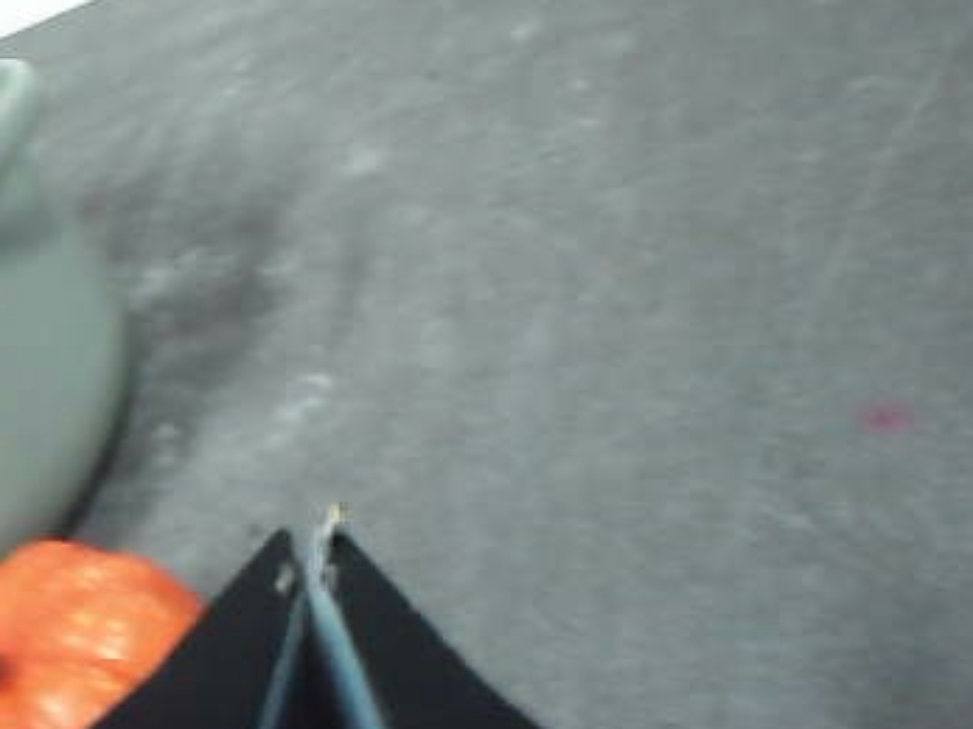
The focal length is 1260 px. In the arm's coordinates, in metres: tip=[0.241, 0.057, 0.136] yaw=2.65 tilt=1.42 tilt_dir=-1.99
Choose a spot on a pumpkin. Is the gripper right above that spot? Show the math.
Pumpkin: pixel (12, 674)
Where the gripper would land: below the image
Error right in the image ≈ -0.098 m
Error up in the image ≈ 0.086 m
Image right, in the arm's axes = (cos(yaw), sin(yaw)) = (cos(2.65), sin(2.65)) = (-0.882, 0.472)
Image up, in the arm's axes = (-sin(yaw), cos(yaw)) = (-0.472, -0.882)
Move = error right × image right + error up × image up = -0.098 × (-0.882, 0.472) + 0.086 × (-0.472, -0.882) = (0.046, -0.122) m
Goal = tip + move = (0.241, 0.057) + (0.046, -0.122) = (0.287, -0.065) m
Length of the move = √(0.046² + (-0.122)²) = 0.130 m
Lined up (within 0.02 m)? 0.130 ≥ 0.02, so no
